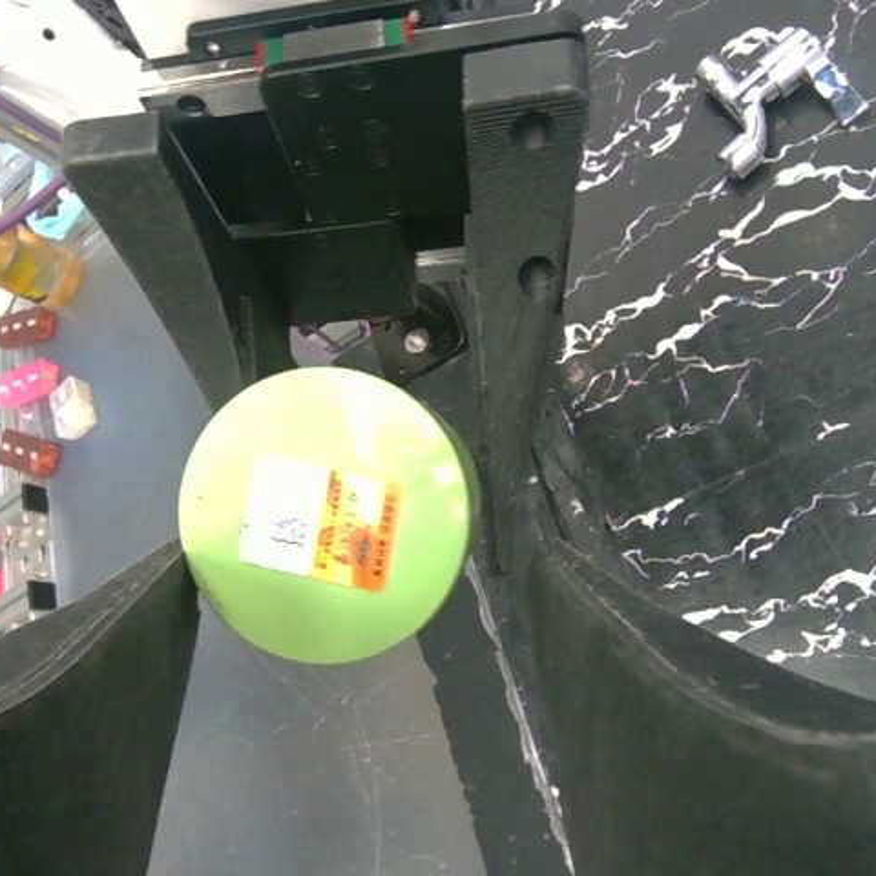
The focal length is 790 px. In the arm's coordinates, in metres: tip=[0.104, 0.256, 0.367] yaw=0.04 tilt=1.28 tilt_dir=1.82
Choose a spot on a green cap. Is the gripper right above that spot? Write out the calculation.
Green cap: at (329, 484)
Going straight down, the gripper lands at: (732, 662)
Offset right in the image: about 0.008 m, ignoring height (the point only appears left of the landing spot because of the viewpoint)
Offset up in the image: about 0.006 m
Image right, in the arm's axes = (cos(yaw), sin(yaw)) = (cos(0.04), sin(0.04)) = (0.999, 0.040)
Image up, in the arm's axes = (-sin(yaw), cos(yaw)) = (-0.040, 0.999)
Move = offset right * image right + offset up * image up = 0.008 * (0.999, 0.040) + 0.006 * (-0.040, 0.999) = (0.008, 0.006) m
New position = tip + move = (0.104, 0.256) + (0.008, 0.006) = (0.112, 0.262) m
Length of the move = sqrt(0.008^2 + 0.006^2) = 0.010 m
Lined up (within 0.02 m)? 0.010 < 0.02, so yes
